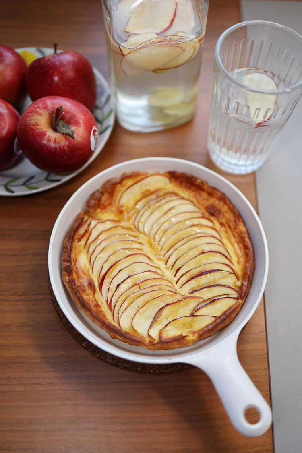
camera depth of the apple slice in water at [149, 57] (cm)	54
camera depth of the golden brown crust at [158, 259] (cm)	54
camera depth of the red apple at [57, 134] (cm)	56
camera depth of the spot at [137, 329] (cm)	50
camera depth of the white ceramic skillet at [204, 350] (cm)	47
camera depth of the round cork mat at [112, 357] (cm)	51
